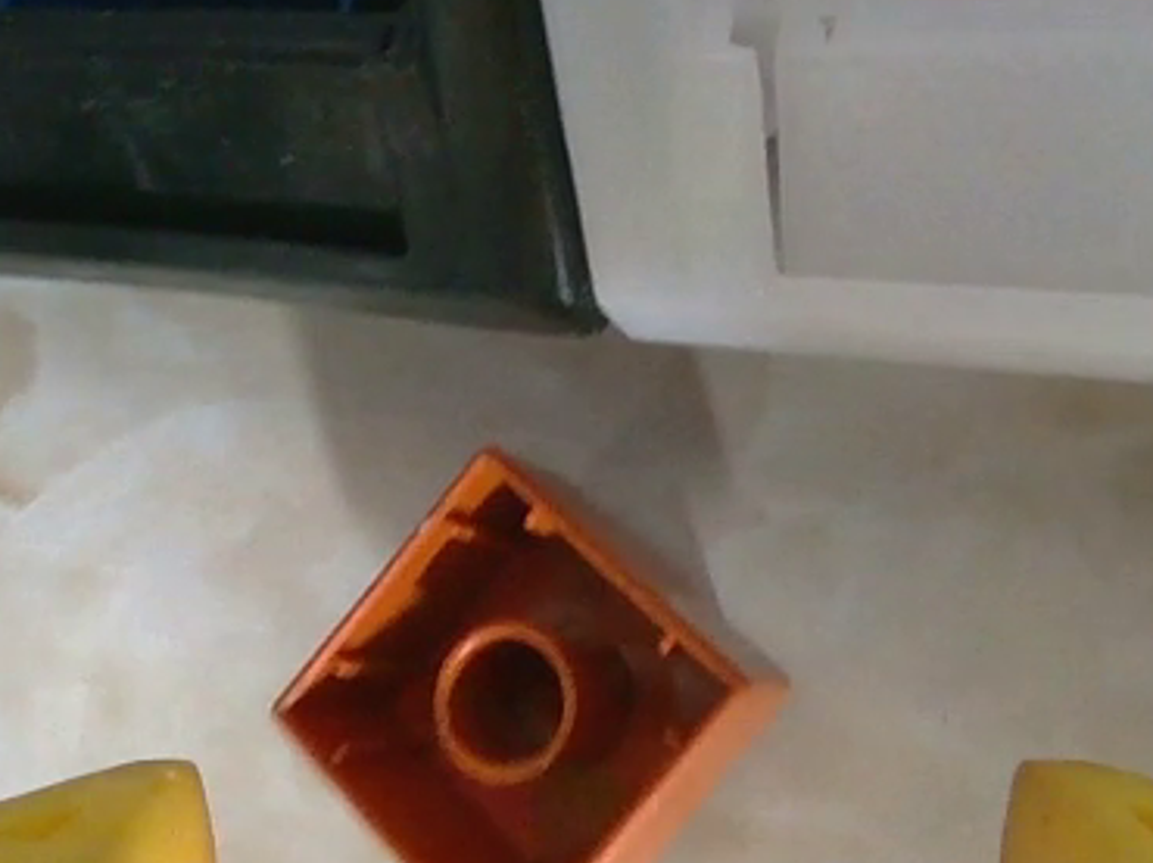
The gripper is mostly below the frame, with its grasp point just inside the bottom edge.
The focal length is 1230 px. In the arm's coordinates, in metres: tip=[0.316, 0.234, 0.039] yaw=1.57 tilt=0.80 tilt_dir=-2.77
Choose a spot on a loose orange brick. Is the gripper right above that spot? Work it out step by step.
Loose orange brick: pixel (525, 705)
Going straight down, the gripper lands at: (646, 816)
Error right in the picture ~ -0.013 m
Error up in the picture ~ 0.009 m
Picture right, in the arm's axes = (cos(yaw), sin(yaw)) = (cos(1.57), sin(1.57)) = (0.001, 1.000)
Picture up, in the arm's axes = (-sin(yaw), cos(yaw)) = (-1.000, 0.001)
Move = error right * picture right + error up * picture up = -0.013 * (0.001, 1.000) + 0.009 * (-1.000, 0.001) = (-0.009, -0.013) m
Target = tip + move = (0.316, 0.234) + (-0.009, -0.013) = (0.307, 0.221) m
Distance to move = sqrt((-0.009)**2 + (-0.013)**2) = 0.016 m
Lined up (within 0.02 m)? 0.016 < 0.02, so yes
